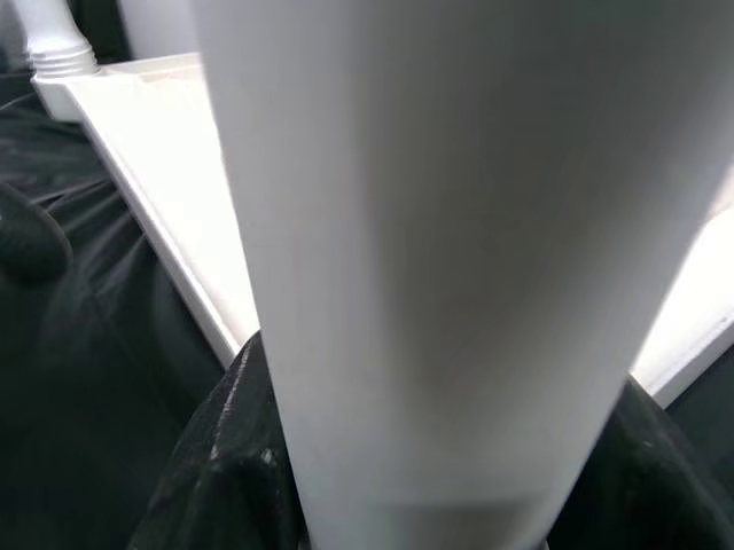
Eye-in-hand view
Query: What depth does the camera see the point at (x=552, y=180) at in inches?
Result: 1.7
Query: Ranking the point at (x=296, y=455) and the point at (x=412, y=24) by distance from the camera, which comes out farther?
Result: point at (x=296, y=455)
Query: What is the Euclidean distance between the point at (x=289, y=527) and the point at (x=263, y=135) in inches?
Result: 1.9
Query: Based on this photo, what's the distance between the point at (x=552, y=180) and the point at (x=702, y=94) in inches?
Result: 0.6
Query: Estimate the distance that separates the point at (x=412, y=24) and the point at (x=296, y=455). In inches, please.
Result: 2.0
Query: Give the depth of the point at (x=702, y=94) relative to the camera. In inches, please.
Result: 1.6
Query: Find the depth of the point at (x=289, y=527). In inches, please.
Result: 2.4
